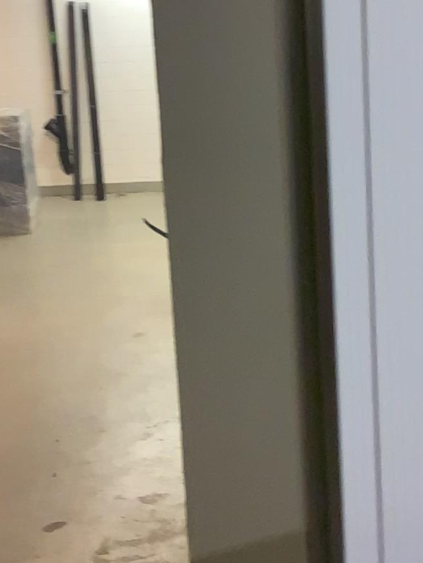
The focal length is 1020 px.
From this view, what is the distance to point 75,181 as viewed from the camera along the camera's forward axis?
267 cm

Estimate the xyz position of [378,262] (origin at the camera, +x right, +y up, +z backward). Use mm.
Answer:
(83, 9, -505)

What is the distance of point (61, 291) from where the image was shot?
272cm

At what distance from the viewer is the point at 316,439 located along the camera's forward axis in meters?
0.55

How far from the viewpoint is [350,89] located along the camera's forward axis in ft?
1.55

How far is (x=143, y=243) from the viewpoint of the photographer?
9.03ft

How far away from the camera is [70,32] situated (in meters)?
2.57

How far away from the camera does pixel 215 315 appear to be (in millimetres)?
1154

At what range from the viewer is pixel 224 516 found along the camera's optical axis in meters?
1.24

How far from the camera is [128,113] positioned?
2.68 metres

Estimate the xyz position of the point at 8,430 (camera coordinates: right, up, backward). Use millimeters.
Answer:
(-533, -391, -2769)

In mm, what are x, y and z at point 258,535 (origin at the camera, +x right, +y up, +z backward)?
(50, -266, -1093)
